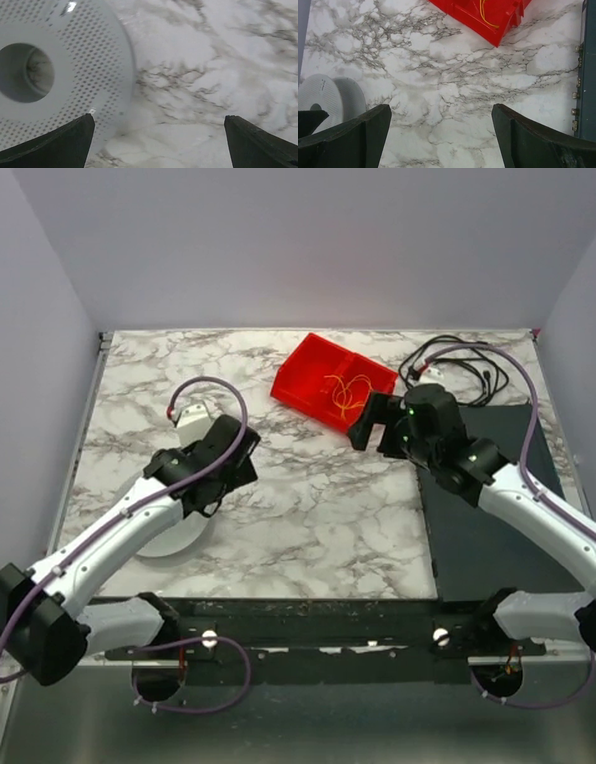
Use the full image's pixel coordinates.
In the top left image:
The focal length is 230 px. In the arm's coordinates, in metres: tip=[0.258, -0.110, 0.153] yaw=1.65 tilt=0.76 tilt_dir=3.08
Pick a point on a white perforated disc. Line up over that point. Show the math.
White perforated disc: at (39, 67)
Going straight down, the gripper lands at: (151, 94)
Gap right in the picture ≈ -0.132 m
Gap up in the picture ≈ 0.034 m
Picture right, in the arm's axes = (cos(yaw), sin(yaw)) = (cos(1.65), sin(1.65)) = (-0.079, 0.997)
Picture up, in the arm's axes = (-sin(yaw), cos(yaw)) = (-0.997, -0.079)
Move = gap right × picture right + gap up × picture up = -0.132 × (-0.079, 0.997) + 0.034 × (-0.997, -0.079) = (-0.023, -0.134) m
Target = tip + move = (0.258, -0.110) + (-0.023, -0.134) = (0.235, -0.244) m
Length of the move = √((-0.023)² + (-0.134)²) = 0.136 m
Lined up before moving (within 0.02 m)? 0.136 ≥ 0.02, so no
